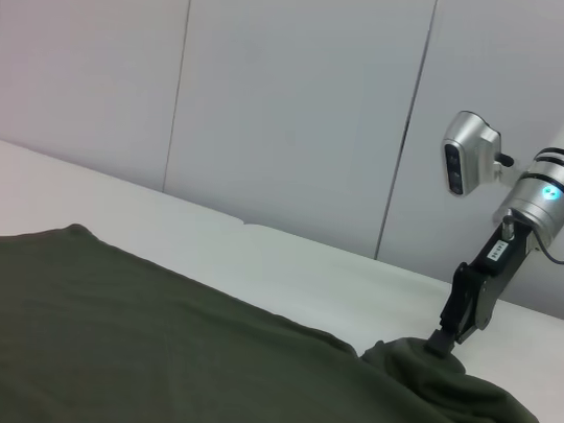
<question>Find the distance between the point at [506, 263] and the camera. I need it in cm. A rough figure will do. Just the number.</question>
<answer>54</answer>
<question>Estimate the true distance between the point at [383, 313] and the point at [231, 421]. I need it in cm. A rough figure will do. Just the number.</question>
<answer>30</answer>
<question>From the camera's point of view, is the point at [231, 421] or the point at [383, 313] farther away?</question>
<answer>point at [383, 313]</answer>
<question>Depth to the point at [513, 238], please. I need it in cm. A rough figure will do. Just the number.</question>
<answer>56</answer>
